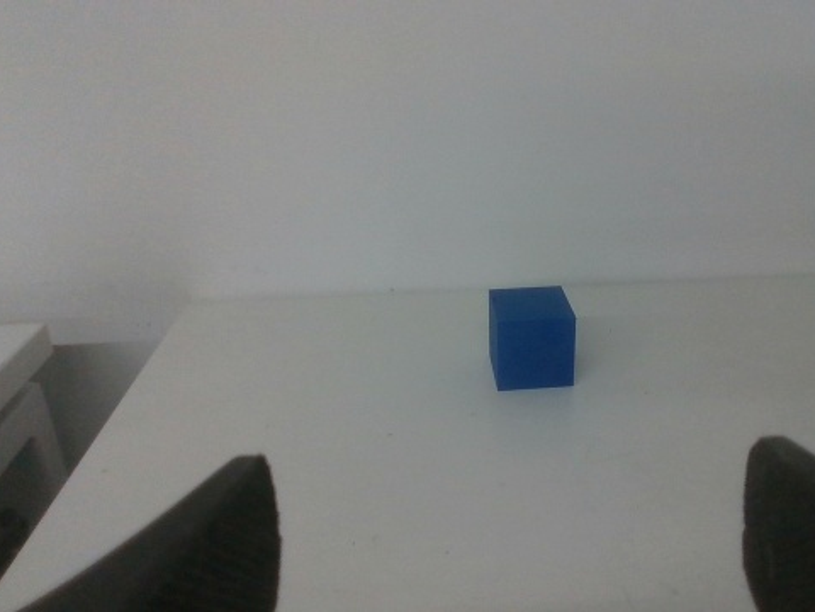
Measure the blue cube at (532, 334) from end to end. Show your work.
Actual span: about 7.0 cm
Endpoints: (532, 288), (532, 388)
Span in pixels = 388 - 288 = 100 px
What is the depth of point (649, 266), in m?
0.661
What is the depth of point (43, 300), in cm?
65.0
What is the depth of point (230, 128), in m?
0.596
